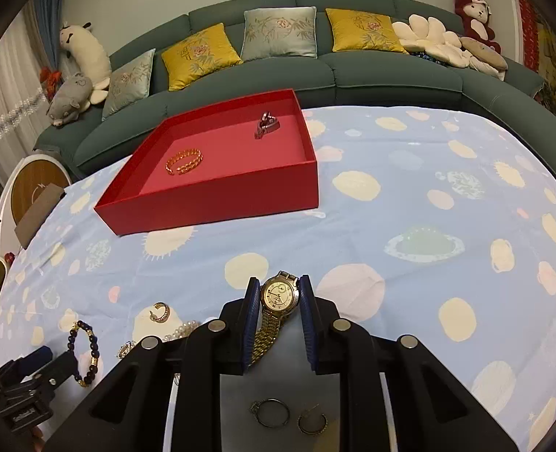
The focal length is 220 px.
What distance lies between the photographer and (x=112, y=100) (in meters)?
0.955

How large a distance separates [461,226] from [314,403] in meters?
0.187

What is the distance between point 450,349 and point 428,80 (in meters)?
1.060

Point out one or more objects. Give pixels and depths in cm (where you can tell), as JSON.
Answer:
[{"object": "green sofa", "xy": [351, 72], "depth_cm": 70.1}, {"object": "gold chain bracelet", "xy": [185, 161]}, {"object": "gold watch", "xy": [278, 295], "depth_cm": 11.8}, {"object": "red tray", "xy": [219, 201], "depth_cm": 18.9}]

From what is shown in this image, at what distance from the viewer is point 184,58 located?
0.898 m

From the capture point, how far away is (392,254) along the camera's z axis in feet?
0.507

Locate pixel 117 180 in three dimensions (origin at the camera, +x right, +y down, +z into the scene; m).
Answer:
(-0.205, -0.057, 0.228)

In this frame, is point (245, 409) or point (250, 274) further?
point (250, 274)

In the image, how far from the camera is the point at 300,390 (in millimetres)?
106

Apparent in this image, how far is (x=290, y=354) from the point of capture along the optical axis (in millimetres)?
122

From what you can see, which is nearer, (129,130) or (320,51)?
(129,130)

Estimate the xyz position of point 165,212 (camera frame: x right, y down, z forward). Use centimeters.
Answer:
(-10.7, -1.3, 19.6)

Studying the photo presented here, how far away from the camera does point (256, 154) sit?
0.281 meters

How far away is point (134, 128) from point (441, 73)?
1.449 metres

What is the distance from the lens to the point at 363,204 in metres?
0.192

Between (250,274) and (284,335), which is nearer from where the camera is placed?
(284,335)

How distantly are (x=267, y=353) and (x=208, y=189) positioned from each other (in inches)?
5.24

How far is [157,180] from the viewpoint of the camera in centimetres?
28.7
